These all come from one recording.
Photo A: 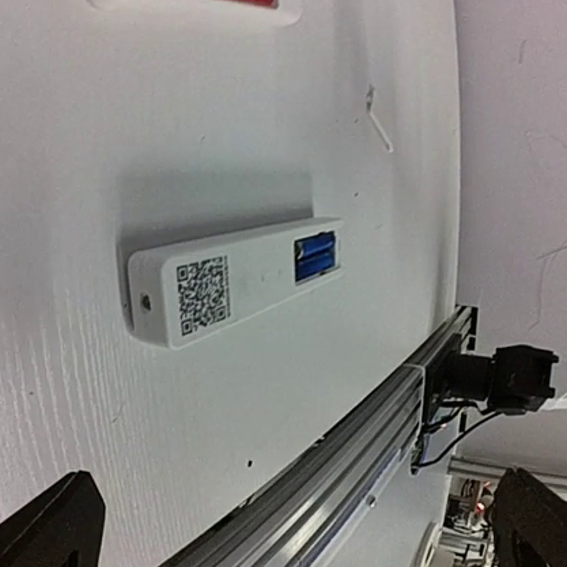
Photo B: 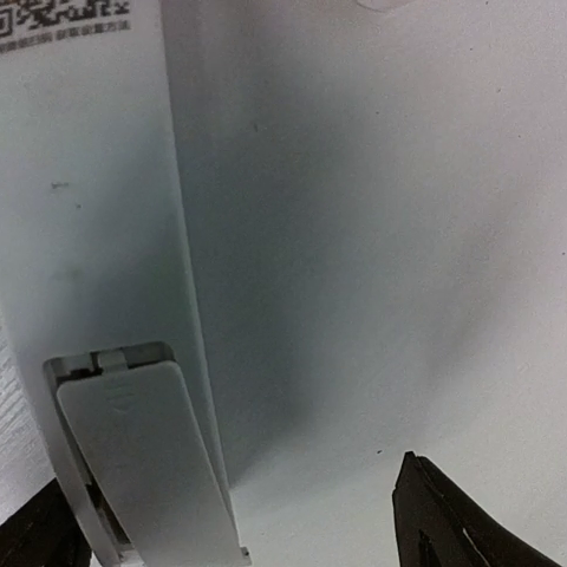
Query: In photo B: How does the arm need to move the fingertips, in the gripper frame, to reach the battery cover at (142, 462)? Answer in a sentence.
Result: In the end effector's own frame, reaching the battery cover at (142, 462) takes a move of 19 mm left, 26 mm up and 12 mm back.
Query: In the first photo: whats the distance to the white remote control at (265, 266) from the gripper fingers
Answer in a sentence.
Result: Distance from the claw tips to the white remote control at (265, 266) is estimated at 125 mm.
